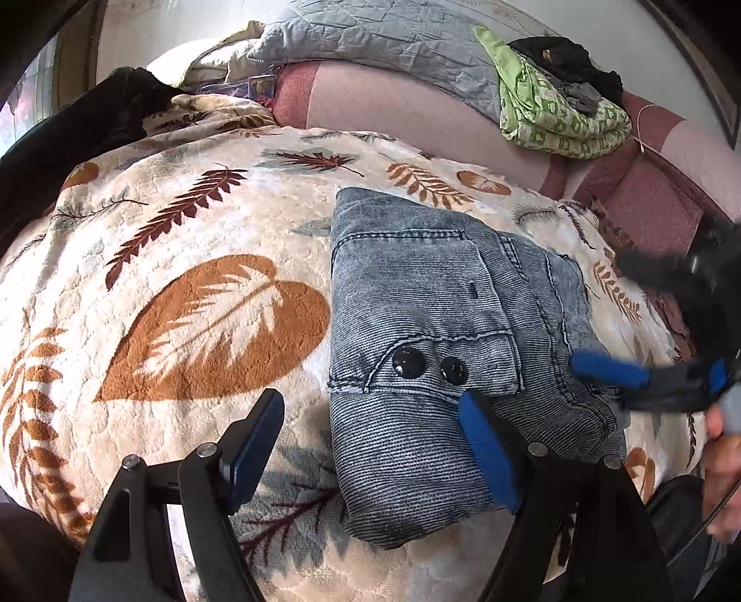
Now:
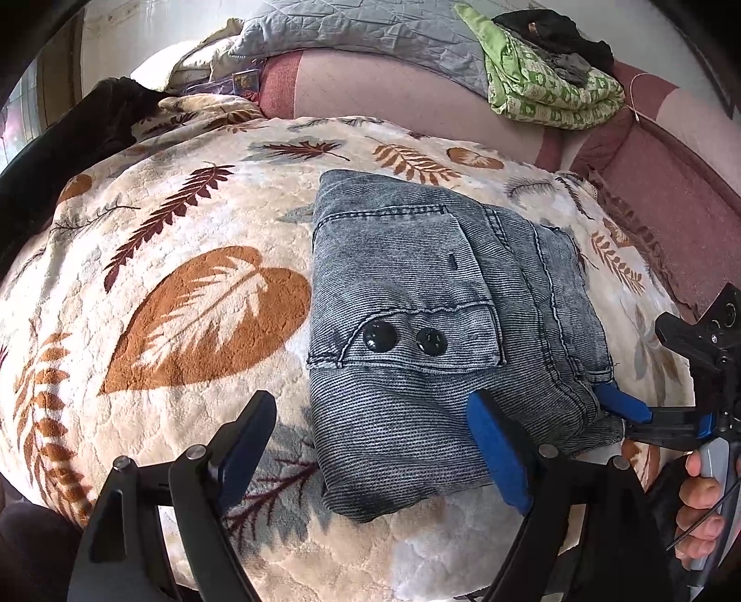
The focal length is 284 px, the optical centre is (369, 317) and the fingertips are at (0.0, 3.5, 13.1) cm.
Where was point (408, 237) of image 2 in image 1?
[431, 262]
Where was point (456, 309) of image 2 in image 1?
[477, 338]
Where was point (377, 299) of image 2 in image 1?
[403, 324]
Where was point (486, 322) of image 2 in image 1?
[505, 351]
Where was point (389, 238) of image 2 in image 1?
[412, 261]
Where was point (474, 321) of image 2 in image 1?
[494, 350]
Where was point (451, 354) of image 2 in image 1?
[471, 384]
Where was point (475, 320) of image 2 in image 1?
[495, 349]
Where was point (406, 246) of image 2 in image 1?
[429, 270]
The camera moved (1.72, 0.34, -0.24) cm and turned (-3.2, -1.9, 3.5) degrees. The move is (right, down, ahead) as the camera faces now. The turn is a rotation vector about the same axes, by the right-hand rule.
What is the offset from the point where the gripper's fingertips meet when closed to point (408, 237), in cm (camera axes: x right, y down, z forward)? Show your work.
Match in image 1: (431, 262)
Lens distortion: small
Without the rotation = (431, 262) rotated by (3.2, 1.9, -3.5) degrees = (438, 241)
Shift in x = 438 - 408 = 30 px
Pixels from centre = 438 - 369 = 69 px
Depth = (focal length × move right - pixels from centre × move ahead) / shift = (284 × 1.72 - 69 × (-0.24)) / 30 = (488.48 - (-16.56)) / 30 = 505.04 / 30 = 16.8 cm
Right of the camera ≈ 2.4 cm
Down from the camera ≈ -4.9 cm
Offset = (right, down, depth) - fingertips = (2.4, -4.9, 16.8) - (0.0, 3.5, 13.1) = (2.4, -8.4, 3.7) cm
Between the fingers? no
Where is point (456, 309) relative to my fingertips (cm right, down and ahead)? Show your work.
Match in image 1: (477, 338)
Lens distortion: too large to triangulate
Estimated depth ≈ 13.5 cm
Right of the camera ≈ 4.3 cm
Down from the camera ≈ -0.4 cm
Offset = (right, down, depth) - fingertips = (4.3, -0.4, 13.5) - (0.0, 3.5, 13.1) = (4.3, -3.9, 0.4) cm
Between the fingers? no
